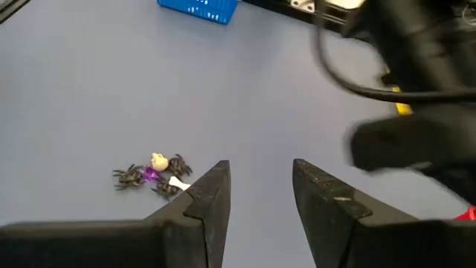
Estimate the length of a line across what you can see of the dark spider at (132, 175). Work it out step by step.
True size ≈ 2.3 cm
Edges: (118, 178), (141, 174)
Size in pixels = √((141 - 118)² + (178 - 174)²) = 23 px
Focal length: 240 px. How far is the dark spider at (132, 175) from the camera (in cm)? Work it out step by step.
Depth = focal length × true size / size in pixels = 240 × 2.3 / 23 = 24.0 cm
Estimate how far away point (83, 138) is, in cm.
26.3
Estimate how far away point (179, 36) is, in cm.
38.6
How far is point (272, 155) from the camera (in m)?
0.31
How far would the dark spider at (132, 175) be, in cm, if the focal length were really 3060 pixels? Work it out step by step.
Depth = focal length × true size / size in pixels = 3060 × 2.3 / 23 = 306.0 cm
